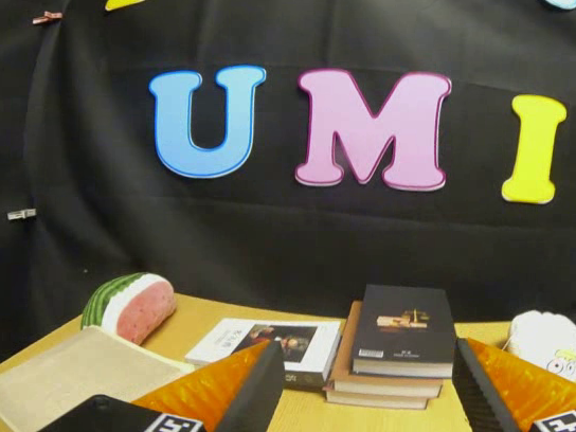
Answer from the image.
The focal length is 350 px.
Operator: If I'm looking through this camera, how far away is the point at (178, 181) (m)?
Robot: 0.95 meters.
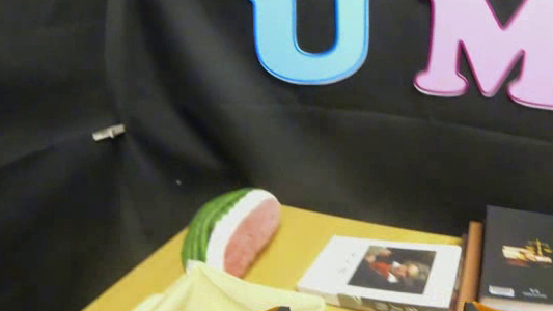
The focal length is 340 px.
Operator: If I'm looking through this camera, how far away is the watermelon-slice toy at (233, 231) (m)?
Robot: 0.63 meters.
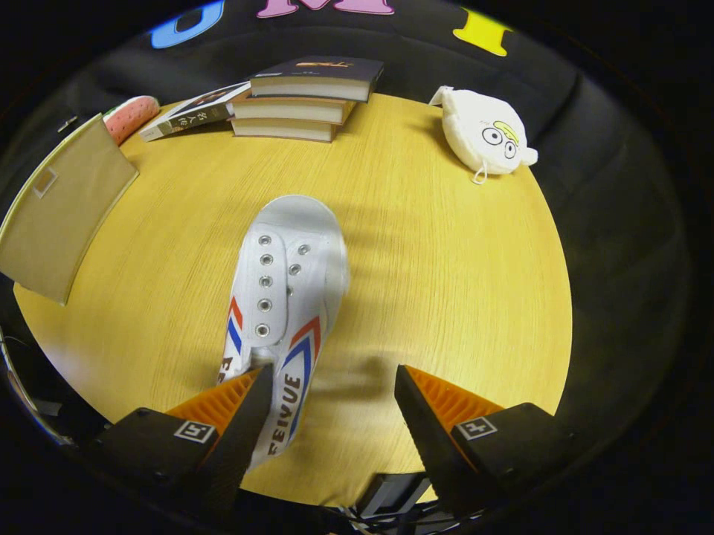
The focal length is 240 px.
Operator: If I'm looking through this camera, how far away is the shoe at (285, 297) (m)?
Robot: 0.16 meters.
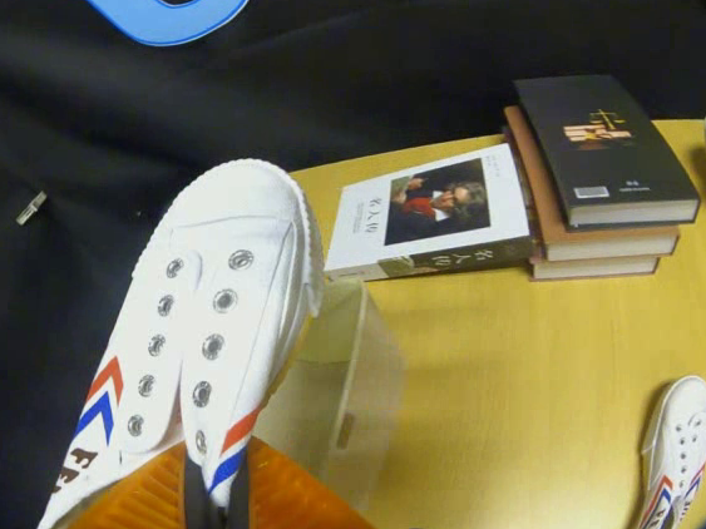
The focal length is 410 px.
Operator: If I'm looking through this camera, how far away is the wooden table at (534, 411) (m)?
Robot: 0.38 meters.
